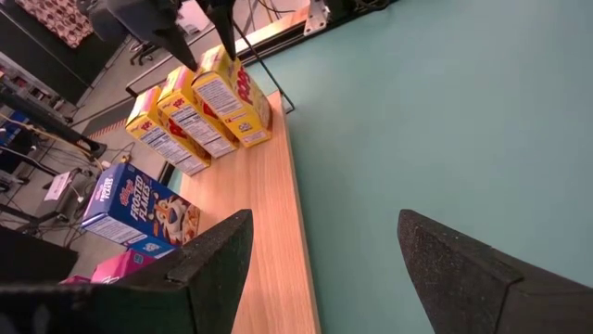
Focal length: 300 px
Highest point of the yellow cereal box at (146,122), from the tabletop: 0.164 m
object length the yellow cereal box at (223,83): 0.130 m
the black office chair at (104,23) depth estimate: 0.308 m
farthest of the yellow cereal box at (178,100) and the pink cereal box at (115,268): the yellow cereal box
